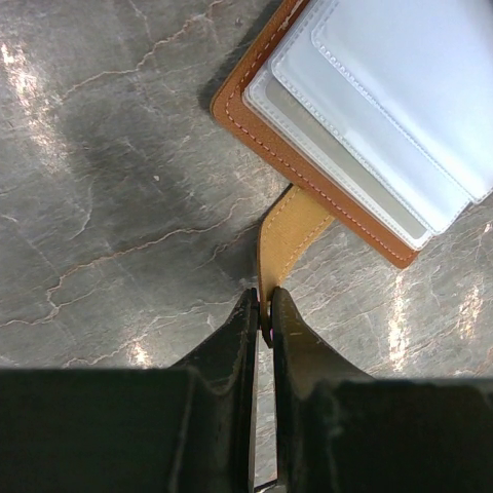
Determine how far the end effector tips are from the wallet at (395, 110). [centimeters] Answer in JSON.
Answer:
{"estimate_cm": 7.8}
